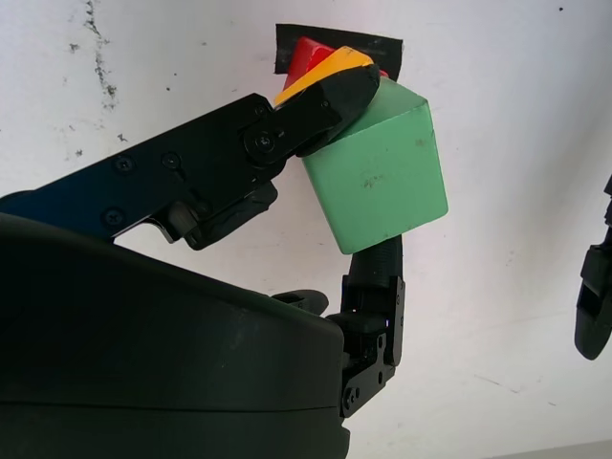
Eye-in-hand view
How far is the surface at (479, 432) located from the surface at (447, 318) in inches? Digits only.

11.1

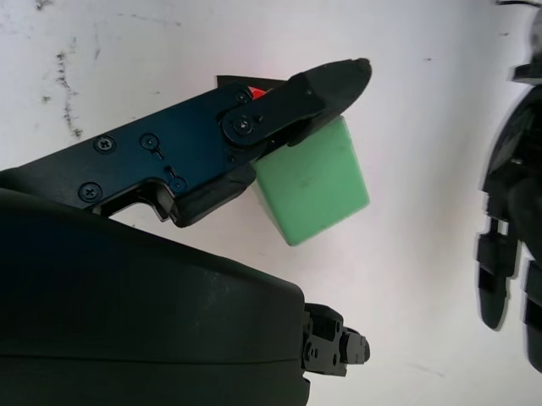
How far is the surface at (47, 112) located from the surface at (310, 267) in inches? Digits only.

10.6

